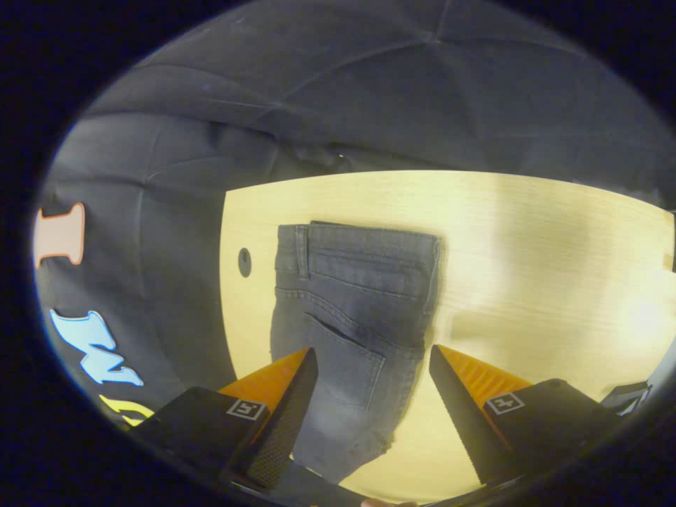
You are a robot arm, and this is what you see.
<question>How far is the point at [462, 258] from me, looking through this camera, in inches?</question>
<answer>6.7 inches</answer>
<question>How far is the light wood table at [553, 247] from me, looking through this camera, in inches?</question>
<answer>4.7 inches</answer>
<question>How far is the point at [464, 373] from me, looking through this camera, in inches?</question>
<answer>3.5 inches</answer>
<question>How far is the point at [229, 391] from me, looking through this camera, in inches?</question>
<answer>3.2 inches</answer>
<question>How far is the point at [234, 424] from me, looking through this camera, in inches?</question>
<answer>2.0 inches</answer>
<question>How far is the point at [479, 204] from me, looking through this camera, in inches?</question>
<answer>6.3 inches</answer>
